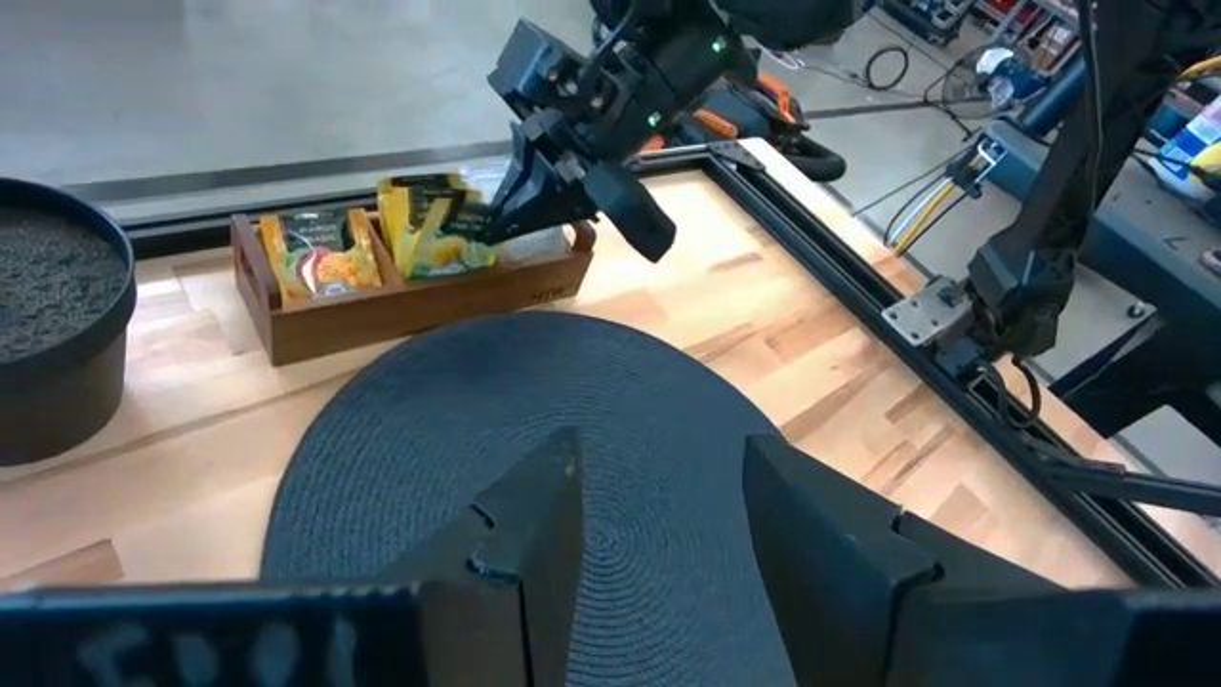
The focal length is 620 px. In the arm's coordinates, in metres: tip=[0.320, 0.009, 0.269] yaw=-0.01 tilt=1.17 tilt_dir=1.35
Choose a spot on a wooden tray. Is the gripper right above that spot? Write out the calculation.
Wooden tray: at (420, 315)
Going straight down, the gripper lands: below the image
Offset right in the image ≈ -0.046 m
Offset up in the image ≈ 0.255 m
Image right, in the arm's axes = (cos(yaw), sin(yaw)) = (cos(-0.01), sin(-0.01)) = (1.000, -0.010)
Image up, in the arm's axes = (-sin(yaw), cos(yaw)) = (0.010, 1.000)
Move = offset right × image right + offset up × image up = -0.046 × (1.000, -0.010) + 0.255 × (0.010, 1.000) = (-0.043, 0.255) m
Target = tip + move = (0.320, 0.009) + (-0.043, 0.255) = (0.277, 0.264) m
Length of the move = √((-0.043)² + 0.255²) = 0.259 m
Lined up (within 0.02 m)? 0.259 ≥ 0.02, so no
